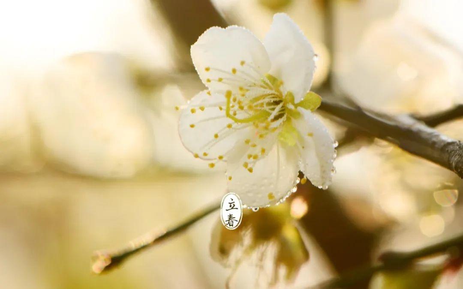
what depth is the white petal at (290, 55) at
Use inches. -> 2.8 in
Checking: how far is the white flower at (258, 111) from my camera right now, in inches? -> 3.2 in
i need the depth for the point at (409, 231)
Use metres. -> 0.106 m
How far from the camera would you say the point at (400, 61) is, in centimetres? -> 10.9 cm
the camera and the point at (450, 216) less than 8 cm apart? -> no
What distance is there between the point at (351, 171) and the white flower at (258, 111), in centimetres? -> 3.8 cm
